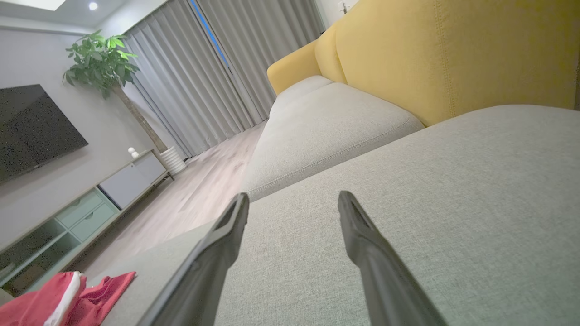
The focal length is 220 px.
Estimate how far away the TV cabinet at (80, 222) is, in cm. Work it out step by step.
Actual size ≈ 36.4 cm
Opposite edges: (67, 203), (93, 240)
Size in pixels = √((93 - 67)² + (240 - 203)²) = 45 px
Distance from the camera = focal length × actual size / size in pixels = 220 × 36.4 / 45 = 178.0 cm
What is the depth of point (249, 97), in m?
3.505
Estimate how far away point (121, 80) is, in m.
2.891
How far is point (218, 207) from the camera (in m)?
1.534
